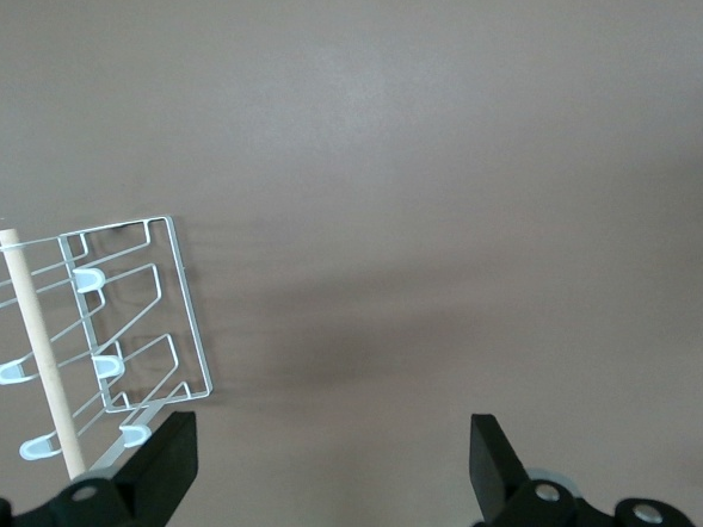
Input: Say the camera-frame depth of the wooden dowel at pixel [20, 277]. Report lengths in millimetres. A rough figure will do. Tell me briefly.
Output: 369 millimetres or so.
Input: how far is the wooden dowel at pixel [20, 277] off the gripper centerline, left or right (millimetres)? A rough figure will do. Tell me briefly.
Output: I'd say 267 millimetres left.
